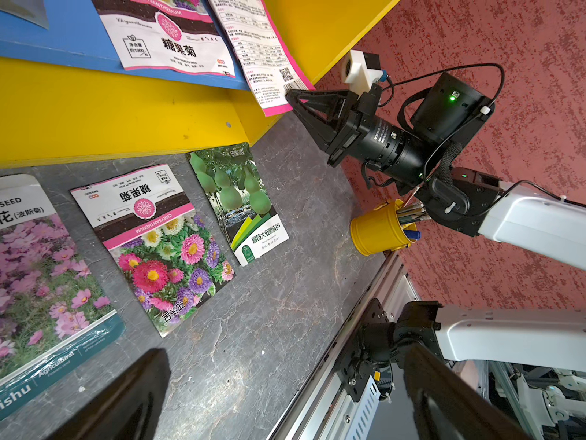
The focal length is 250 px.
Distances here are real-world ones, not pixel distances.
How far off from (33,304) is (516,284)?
83.7cm

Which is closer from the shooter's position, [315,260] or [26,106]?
[26,106]

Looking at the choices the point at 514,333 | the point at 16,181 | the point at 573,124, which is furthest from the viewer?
the point at 573,124

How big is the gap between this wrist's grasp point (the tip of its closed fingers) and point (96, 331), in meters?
0.227

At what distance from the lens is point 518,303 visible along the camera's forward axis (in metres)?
0.602

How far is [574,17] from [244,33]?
556mm

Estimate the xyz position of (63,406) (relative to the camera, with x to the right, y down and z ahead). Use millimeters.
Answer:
(-190, 144, 199)

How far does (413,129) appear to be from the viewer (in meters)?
0.312

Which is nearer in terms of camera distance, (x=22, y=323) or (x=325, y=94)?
(x=22, y=323)

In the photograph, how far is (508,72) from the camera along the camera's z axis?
48.7cm

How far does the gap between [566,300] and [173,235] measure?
2.595ft

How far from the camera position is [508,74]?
0.488 meters

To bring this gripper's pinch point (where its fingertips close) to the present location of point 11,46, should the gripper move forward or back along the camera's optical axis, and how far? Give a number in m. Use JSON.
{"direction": "forward", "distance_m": 0.041}

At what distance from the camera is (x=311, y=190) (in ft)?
1.773

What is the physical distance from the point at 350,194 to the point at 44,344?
0.598 meters

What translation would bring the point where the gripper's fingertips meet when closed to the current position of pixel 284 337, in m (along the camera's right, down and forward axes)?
(-0.011, 0.115, 0.276)

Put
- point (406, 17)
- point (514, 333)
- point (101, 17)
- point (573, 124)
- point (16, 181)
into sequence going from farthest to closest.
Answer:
point (406, 17) → point (573, 124) → point (514, 333) → point (16, 181) → point (101, 17)

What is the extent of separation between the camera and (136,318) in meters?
0.253

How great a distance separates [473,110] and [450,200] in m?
0.093

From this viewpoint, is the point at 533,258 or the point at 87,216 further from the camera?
the point at 533,258

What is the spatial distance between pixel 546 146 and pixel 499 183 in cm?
33.6

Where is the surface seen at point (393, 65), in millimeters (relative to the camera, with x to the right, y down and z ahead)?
(236, -342, 587)

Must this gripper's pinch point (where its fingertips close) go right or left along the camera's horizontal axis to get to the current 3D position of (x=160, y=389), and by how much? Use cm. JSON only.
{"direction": "left", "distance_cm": 4.6}

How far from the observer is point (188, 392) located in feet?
0.868

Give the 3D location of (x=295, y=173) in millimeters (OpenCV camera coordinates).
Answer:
(5, -92, 521)

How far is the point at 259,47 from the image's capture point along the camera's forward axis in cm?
30.3

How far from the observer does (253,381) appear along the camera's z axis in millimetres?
318
